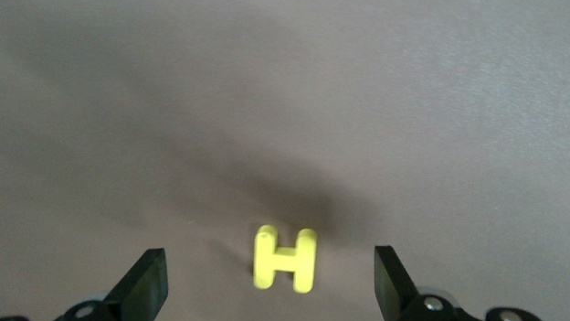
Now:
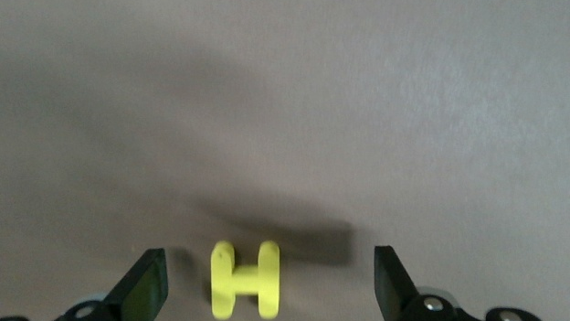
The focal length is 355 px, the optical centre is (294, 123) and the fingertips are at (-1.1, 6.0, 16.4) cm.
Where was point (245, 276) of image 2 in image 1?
[284, 256]
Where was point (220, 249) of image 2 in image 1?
[265, 230]
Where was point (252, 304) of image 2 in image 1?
[290, 279]
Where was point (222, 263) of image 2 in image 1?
[265, 242]
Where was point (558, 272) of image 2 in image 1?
out of view
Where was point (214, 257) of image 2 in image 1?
[258, 236]
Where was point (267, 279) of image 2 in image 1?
[303, 260]
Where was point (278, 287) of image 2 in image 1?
[312, 267]
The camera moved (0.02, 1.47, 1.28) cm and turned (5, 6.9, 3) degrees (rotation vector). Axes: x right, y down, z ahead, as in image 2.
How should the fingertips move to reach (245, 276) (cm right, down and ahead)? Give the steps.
In image 1: (284, 256)
Lens distortion: small
With the camera's turn undone = (284, 256) rotated by (-5, -6.9, -3) degrees = (248, 296)
Disparity in y = 296 - 276 = 20 px
Pixels from centre = 296 - 123 = 173 px
Depth = (focal length * move down - pixels from centre * move ahead) / disparity = (355 * 1.47 - 173 * 1.28) / 20 = (521.85 - 221.44) / 20 = 300.41 / 20 = 15.0 cm
Right of the camera = (x - centre x) * depth / focal length = (245 - 294) * 15.0 / 355 = -2.1 cm
Down from the camera = (y - centre y) * depth / focal length = (276 - 123) * 15.0 / 355 = 6.5 cm
From the fingertips = (right, down, depth) - fingertips = (-2.1, 6.5, 15.0) - (-1.1, 6.0, 16.4) = (-1.0, 0.5, -1.4) cm
Between the fingers? yes
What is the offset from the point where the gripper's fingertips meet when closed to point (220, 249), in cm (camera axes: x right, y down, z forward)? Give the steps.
In image 1: (265, 230)
Lens distortion: small
With the camera's turn undone = (265, 230) rotated by (-5, -6.9, -3) degrees = (227, 270)
Disparity in y = 270 - 249 = 21 px
Pixels from centre = 270 - 123 = 147 px
Depth = (focal length * move down - pixels from centre * move ahead) / disparity = (355 * 1.47 - 147 * 1.28) / 21 = (521.85 - 188.16) / 21 = 333.69 / 21 = 15.9 cm
Right of the camera = (x - centre x) * depth / focal length = (220 - 294) * 15.9 / 355 = -3.3 cm
Down from the camera = (y - centre y) * depth / focal length = (249 - 123) * 15.9 / 355 = 5.6 cm
From the fingertips = (right, down, depth) - fingertips = (-3.3, 5.6, 15.9) - (-1.1, 6.0, 16.4) = (-2.2, -0.4, -0.5) cm
Between the fingers? maybe
